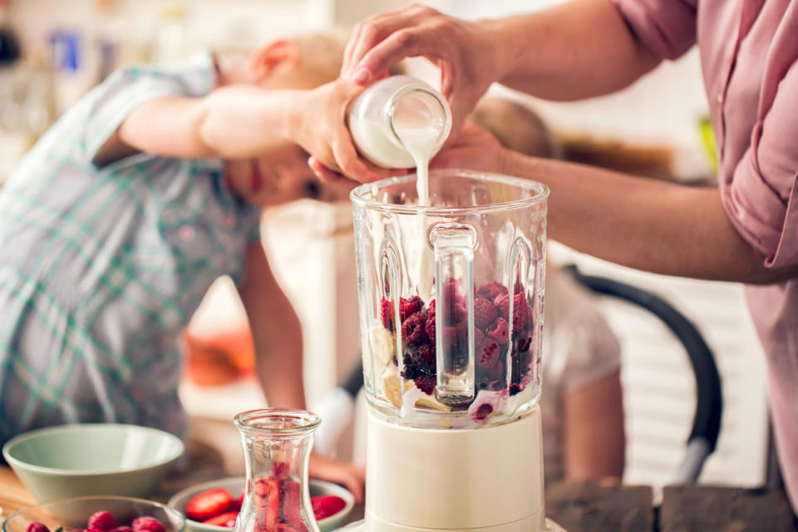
width across the blender glass pitcher: 14.2 cm
approx. length of the blender glass pitcher: 20.0 cm
lens-to-blender glass pitcher distance: 102.9 cm
